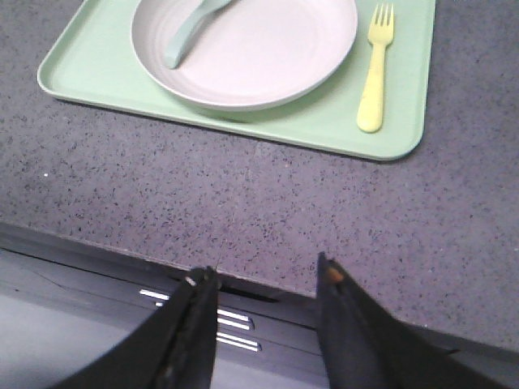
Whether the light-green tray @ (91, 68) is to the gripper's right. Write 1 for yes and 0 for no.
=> 0
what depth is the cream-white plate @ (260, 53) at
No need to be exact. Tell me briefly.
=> Close to 0.41 metres.
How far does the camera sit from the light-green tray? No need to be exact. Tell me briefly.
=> Around 0.42 metres.
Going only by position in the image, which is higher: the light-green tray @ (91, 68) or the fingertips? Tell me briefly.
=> In the image, the light-green tray @ (91, 68) appears higher than the fingertips.
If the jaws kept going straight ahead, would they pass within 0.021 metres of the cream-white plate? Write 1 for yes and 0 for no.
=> 0
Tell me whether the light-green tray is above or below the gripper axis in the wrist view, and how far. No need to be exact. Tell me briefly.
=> Target offset 0.04 metres up.
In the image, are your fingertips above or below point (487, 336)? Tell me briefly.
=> In the image, the fingertips are above point (487, 336).
